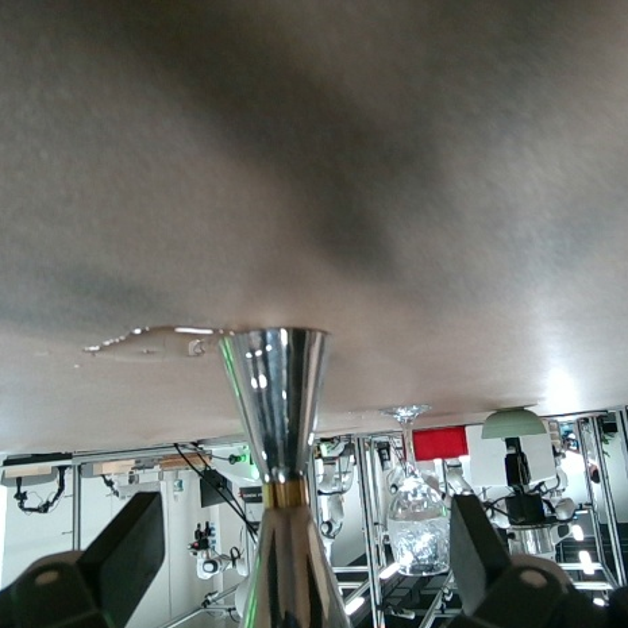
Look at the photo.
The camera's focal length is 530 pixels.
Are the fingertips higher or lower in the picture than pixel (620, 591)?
higher
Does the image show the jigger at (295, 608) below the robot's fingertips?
yes
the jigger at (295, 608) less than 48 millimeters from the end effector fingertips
yes
